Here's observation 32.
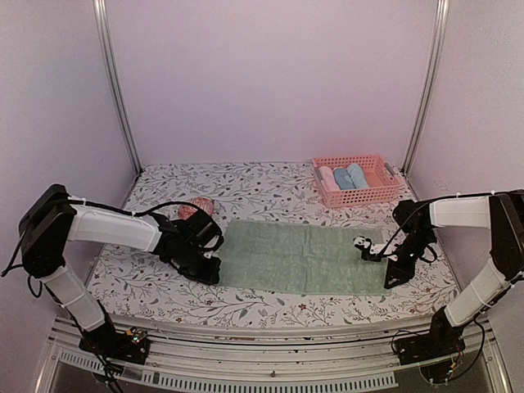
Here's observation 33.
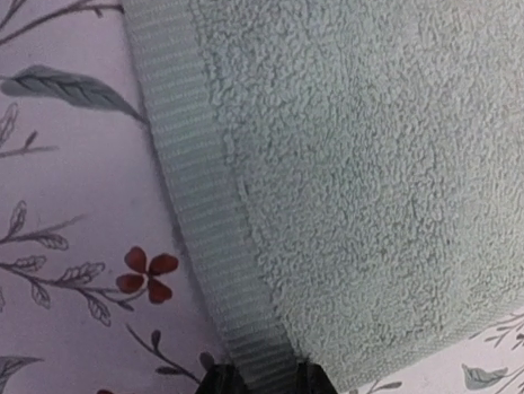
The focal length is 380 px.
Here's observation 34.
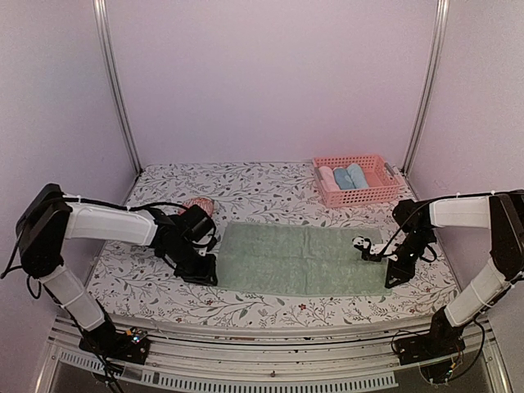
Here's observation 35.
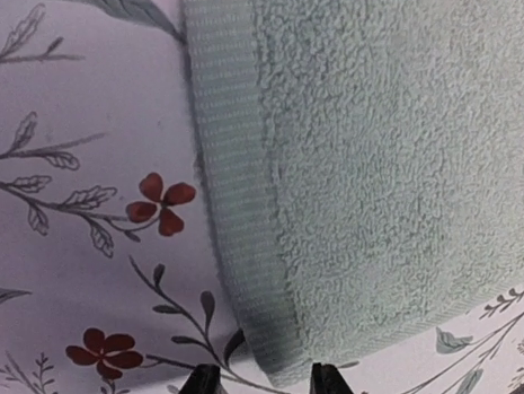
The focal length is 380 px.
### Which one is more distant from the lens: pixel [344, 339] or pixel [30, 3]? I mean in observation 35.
pixel [344, 339]

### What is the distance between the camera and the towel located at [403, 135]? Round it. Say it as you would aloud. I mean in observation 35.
four inches

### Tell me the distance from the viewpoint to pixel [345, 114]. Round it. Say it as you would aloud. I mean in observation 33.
three inches

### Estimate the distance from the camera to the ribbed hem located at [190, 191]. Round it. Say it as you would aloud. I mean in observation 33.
three inches

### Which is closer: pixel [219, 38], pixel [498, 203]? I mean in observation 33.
pixel [219, 38]

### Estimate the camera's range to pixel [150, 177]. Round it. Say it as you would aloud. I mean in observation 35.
three inches

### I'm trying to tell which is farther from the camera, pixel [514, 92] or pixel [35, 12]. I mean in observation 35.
pixel [514, 92]

